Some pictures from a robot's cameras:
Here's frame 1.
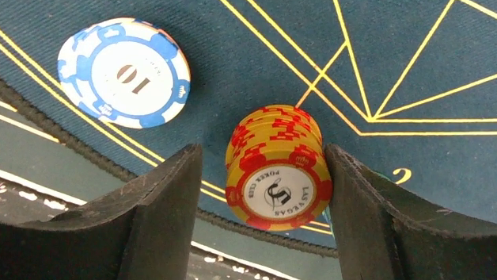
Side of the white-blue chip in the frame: left.
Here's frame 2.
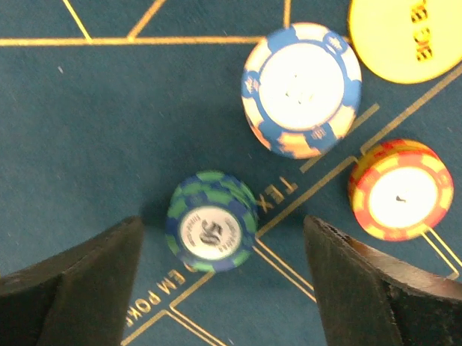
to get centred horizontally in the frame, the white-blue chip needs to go left.
